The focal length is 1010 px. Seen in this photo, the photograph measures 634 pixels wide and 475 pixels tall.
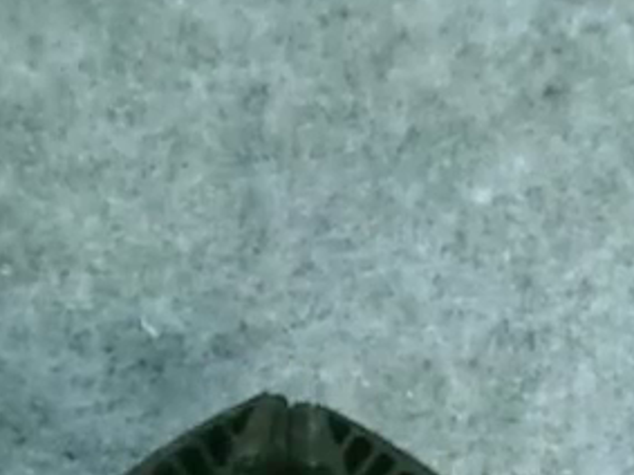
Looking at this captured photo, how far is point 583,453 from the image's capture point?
139 mm

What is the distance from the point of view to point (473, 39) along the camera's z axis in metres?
0.143

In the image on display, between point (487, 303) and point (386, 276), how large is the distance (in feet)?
0.048

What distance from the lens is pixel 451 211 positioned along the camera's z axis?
0.141 meters

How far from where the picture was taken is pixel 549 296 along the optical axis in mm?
141

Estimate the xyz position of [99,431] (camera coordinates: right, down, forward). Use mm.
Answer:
(-29, 26, 136)

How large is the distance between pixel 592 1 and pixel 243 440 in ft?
0.265

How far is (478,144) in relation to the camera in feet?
0.466

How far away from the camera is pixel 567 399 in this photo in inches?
5.51

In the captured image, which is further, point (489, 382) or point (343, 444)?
point (489, 382)

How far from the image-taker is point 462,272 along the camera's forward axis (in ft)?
0.460

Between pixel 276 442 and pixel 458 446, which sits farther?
pixel 458 446

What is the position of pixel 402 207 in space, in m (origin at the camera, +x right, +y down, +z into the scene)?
(0.012, -0.004, 0.141)

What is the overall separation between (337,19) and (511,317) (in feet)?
0.159

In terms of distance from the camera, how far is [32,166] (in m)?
0.138

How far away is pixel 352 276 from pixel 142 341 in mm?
30

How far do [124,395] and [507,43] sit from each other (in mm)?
73

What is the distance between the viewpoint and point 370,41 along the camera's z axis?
142 millimetres

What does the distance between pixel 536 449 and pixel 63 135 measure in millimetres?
78

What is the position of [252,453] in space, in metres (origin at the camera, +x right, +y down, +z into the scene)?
(-0.007, 0.024, 0.110)

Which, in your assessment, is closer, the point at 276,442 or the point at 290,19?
the point at 276,442
